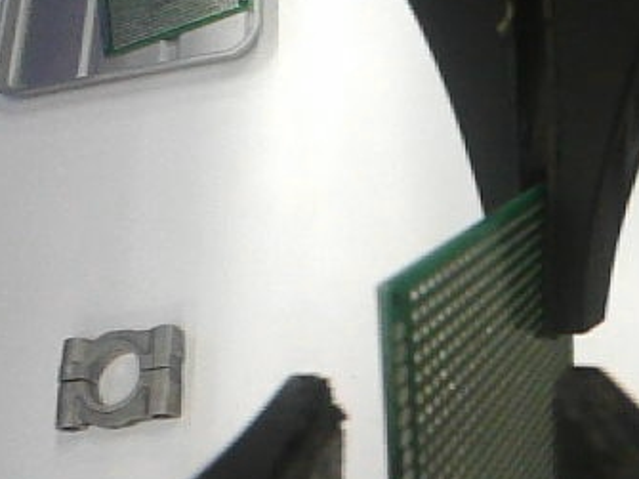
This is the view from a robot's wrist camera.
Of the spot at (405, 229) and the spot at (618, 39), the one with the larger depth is the spot at (405, 229).
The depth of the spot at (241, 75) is 0.458 m.
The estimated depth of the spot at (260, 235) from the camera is 0.419 m.
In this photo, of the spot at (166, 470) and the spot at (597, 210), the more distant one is the spot at (166, 470).
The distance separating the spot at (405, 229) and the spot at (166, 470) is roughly 0.137 m.
